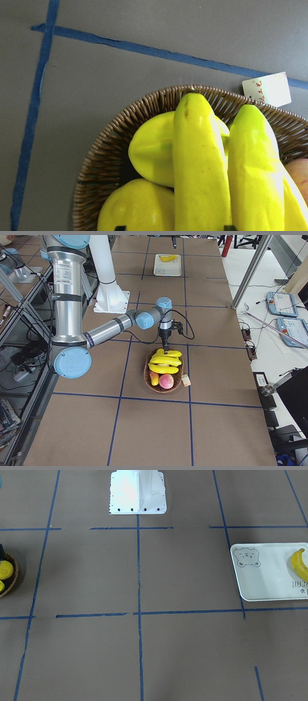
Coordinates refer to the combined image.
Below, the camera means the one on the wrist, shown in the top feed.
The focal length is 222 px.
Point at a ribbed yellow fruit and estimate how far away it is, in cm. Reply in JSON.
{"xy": [149, 154], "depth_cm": 18.9}
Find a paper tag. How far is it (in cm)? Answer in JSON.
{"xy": [267, 89], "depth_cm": 27.9}
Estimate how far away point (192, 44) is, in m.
0.269
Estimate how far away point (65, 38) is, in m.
0.236
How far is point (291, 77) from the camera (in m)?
0.300
